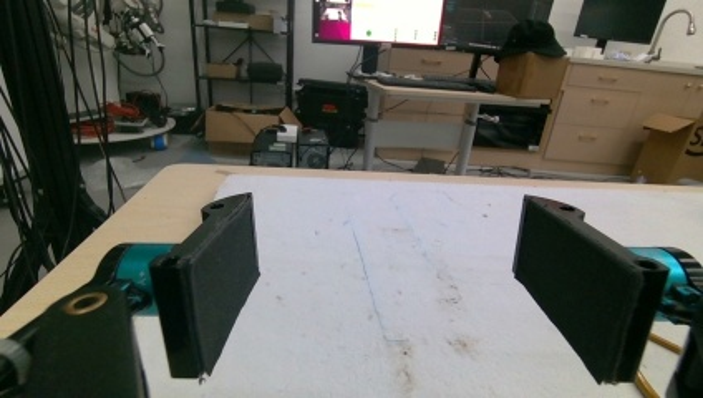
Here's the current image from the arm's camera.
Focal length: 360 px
Prompt: Which sits in front relative to the camera, point (169, 302) or point (597, 15)?
Response: point (169, 302)

Prompt: Assess if point (620, 221) is at a larger distance from the camera than point (476, 58).
Response: no

Prompt: Between point (498, 291) and point (479, 141), which is nearer the lens?
Response: point (498, 291)

Prompt: please estimate depth for point (148, 146)
Response: about 2.54 metres

Prompt: Q: distance between point (476, 58) and point (169, 302)?
Response: about 2.15 metres

